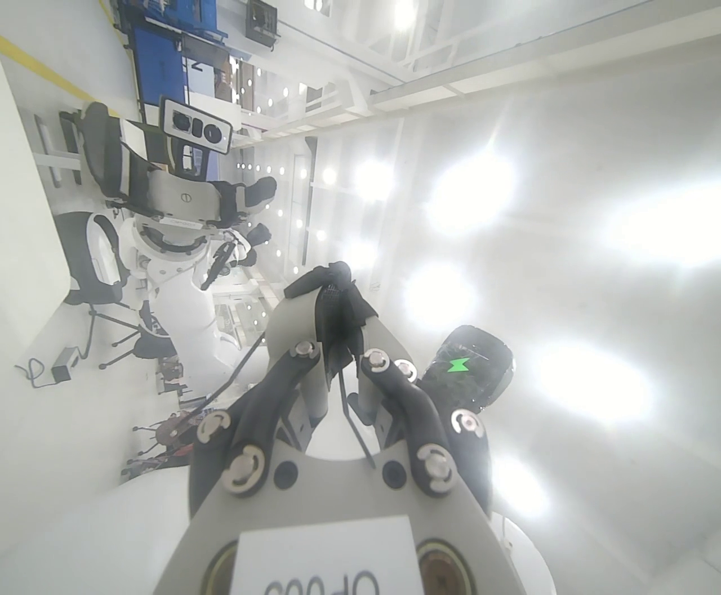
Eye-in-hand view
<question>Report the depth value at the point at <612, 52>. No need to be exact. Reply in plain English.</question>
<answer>It's 2.9 meters away.</answer>
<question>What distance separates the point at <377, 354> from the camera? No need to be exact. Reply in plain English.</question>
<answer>Roughly 0.1 meters from the viewpoint.</answer>
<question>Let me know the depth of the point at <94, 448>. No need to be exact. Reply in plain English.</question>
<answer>2.3 meters.</answer>
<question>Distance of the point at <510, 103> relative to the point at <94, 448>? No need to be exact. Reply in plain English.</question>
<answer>~6.4 meters</answer>
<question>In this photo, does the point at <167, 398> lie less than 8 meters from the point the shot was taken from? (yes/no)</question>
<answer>yes</answer>
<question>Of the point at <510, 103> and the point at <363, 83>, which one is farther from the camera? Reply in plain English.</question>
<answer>The point at <363, 83>, it's more distant.</answer>
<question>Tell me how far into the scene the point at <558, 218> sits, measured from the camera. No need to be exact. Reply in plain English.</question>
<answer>It's about 3.2 meters away.</answer>
